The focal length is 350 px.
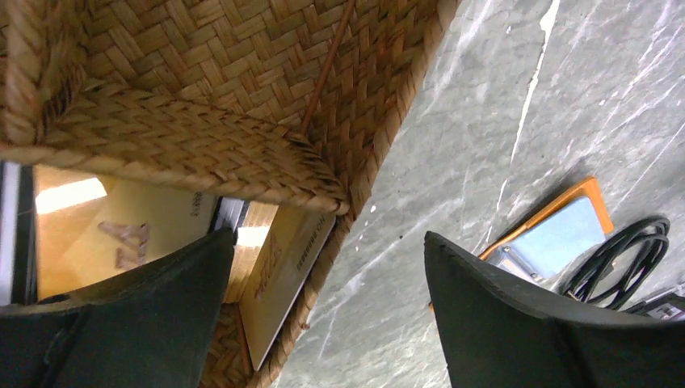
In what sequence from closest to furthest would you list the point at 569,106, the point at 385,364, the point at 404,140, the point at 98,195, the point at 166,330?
1. the point at 166,330
2. the point at 98,195
3. the point at 404,140
4. the point at 569,106
5. the point at 385,364

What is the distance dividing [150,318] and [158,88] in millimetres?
82

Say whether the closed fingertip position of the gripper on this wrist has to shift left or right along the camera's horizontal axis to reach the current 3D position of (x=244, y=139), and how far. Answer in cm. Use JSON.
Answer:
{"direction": "left", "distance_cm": 2.8}

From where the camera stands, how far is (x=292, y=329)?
0.455 feet

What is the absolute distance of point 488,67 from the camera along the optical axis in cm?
18.1

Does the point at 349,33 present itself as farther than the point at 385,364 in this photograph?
No

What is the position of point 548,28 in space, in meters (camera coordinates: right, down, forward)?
(0.110, -0.088, 0.182)

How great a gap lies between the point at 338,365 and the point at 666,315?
0.60m

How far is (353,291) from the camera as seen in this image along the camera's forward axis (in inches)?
9.46

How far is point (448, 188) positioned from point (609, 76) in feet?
0.41

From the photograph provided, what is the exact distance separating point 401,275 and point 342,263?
0.06m

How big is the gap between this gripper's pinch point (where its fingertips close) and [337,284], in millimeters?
91

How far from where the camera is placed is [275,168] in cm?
11.1

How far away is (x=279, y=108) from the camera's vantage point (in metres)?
0.15

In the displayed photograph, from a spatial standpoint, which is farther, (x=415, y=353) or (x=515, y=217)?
(x=415, y=353)

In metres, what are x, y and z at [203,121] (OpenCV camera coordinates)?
(-0.048, -0.026, 0.119)

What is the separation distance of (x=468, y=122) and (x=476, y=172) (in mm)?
39

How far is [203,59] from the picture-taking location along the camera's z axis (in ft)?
0.41

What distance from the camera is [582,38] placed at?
0.640 ft

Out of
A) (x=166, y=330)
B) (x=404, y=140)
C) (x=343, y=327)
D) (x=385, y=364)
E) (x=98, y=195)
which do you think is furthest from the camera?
(x=385, y=364)

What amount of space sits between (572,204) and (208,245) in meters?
0.25

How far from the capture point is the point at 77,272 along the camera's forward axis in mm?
140

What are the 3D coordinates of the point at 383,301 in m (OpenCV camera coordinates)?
(0.031, 0.078, 0.261)

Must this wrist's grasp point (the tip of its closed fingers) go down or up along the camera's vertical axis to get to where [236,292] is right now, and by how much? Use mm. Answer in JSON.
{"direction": "down", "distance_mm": 33}

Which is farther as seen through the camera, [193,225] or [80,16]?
[193,225]

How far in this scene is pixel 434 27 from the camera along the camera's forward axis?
3.76 inches

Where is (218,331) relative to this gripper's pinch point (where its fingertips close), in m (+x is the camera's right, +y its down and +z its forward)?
(-0.054, 0.049, 0.020)
